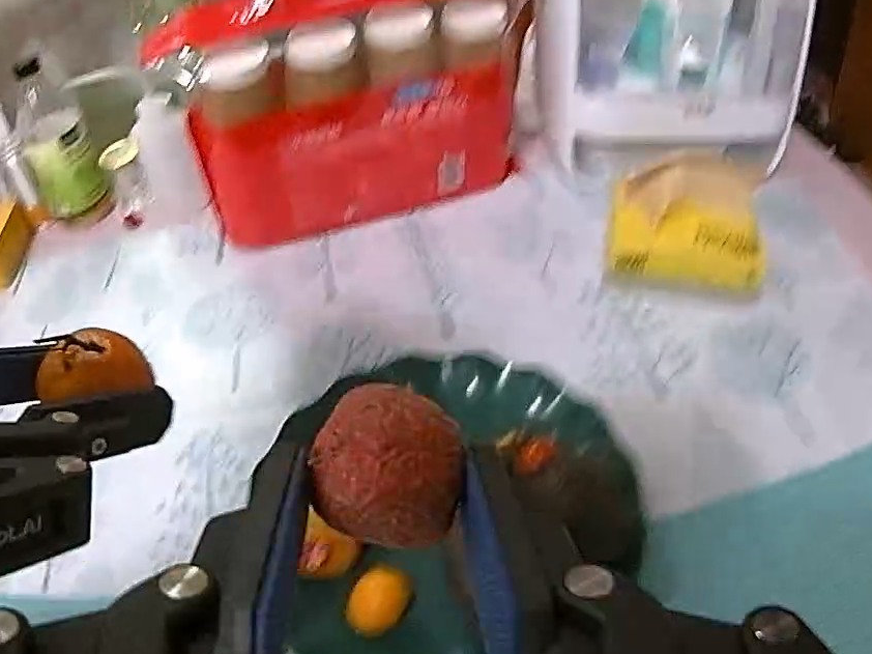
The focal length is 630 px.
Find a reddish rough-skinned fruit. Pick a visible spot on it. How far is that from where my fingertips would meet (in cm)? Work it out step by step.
Where the fingertips would meet: at (388, 469), depth ≈ 12.9 cm
Reddish rough-skinned fruit: at (389, 465), depth ≈ 11.1 cm
Ahead = object depth − fingertip depth = 11.1 − 12.9 = -1.8 cm
Right of the fingertips ≈ 0.0 cm
Down from the fingertips ≈ -0.6 cm
Straight-line distance = √(ahead² + right² + down²) = √((-1.8)² + 0.0² + (-0.6)²) = 1.9 cm
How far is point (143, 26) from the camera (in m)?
0.642
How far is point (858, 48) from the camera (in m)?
1.659
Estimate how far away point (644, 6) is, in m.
0.539
